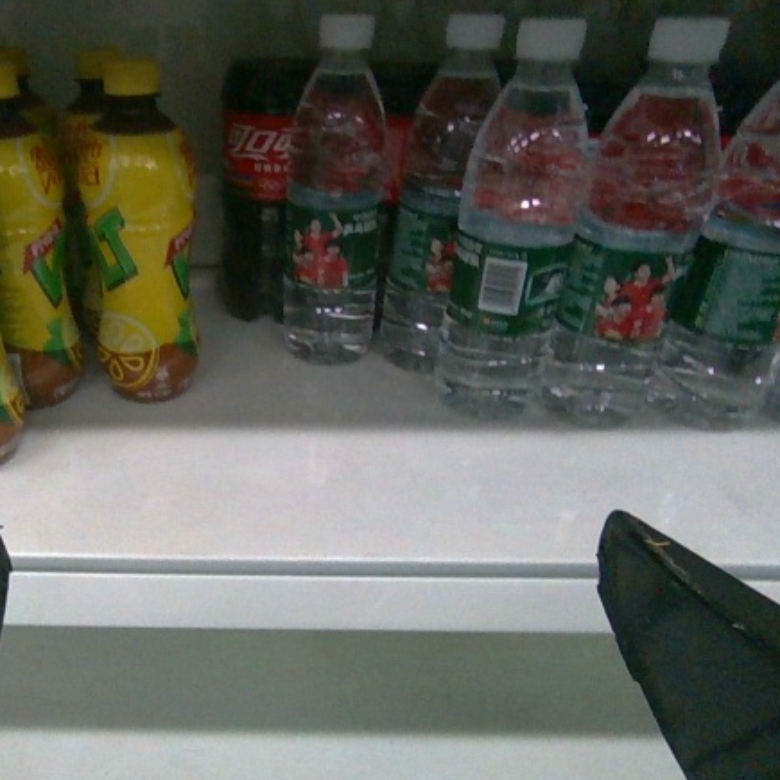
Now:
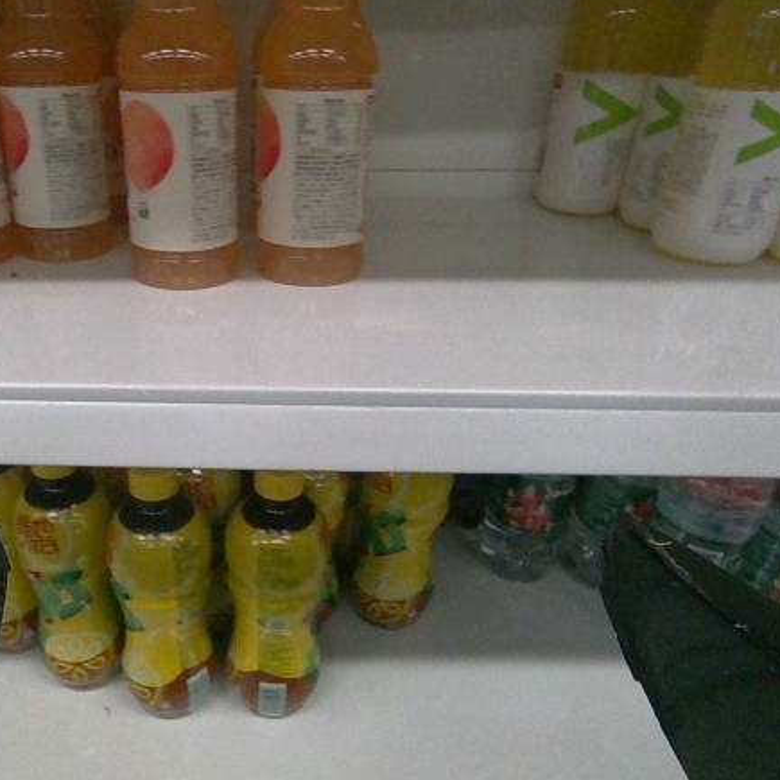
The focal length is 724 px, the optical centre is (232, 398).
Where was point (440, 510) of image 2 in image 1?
[174, 218]
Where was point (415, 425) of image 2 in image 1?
out of view
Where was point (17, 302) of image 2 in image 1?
out of view
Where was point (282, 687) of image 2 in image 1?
out of view
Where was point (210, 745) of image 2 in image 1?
out of view
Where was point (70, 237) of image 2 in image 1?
out of view
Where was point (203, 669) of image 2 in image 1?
out of view
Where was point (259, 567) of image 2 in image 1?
out of view
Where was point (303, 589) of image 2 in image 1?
out of view
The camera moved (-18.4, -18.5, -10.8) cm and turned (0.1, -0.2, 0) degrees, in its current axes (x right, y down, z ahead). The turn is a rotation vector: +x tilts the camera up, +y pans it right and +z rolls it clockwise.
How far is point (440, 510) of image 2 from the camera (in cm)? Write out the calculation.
Same point in image 1: (174, 218)
Lens distortion: small
Without the rotation = (174, 218) rotated by (-0.1, 0.2, 0) degrees = (177, 219)
Disparity in y = 219 - 510 = -291 px
Pixels from centre = 219 - 398 = -179 px
Depth = (focal length × move down - pixels from centre × move ahead) / disparity = (724 × (-18.5) - (-179) × (-10.8)) / (-291) = (-13394 - 1933.2) / (-291) = -15327.2 / (-291) = 52.7 cm
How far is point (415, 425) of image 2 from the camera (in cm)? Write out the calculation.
Same point in image 1: out of view, so can't triangulate
Estimated depth ≈ 30.8 cm
